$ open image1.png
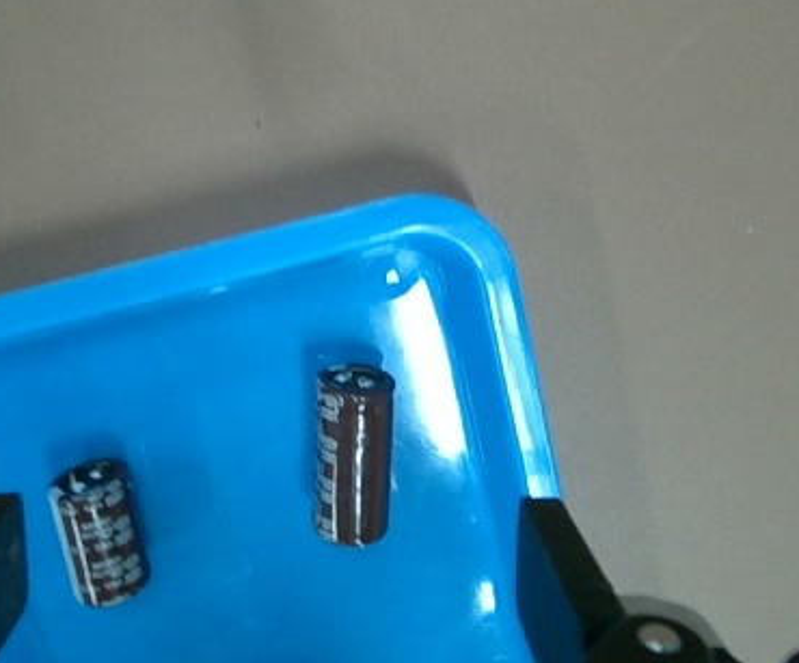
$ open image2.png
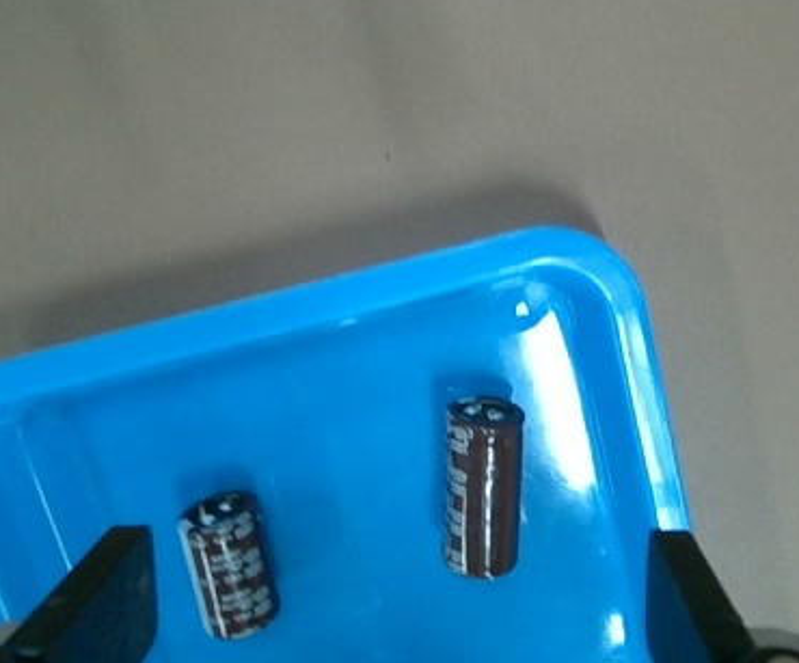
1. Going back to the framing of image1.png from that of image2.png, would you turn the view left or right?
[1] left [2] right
[2]
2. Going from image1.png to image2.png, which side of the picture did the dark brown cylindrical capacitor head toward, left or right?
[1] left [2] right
[2]
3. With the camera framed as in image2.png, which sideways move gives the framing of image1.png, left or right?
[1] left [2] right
[2]
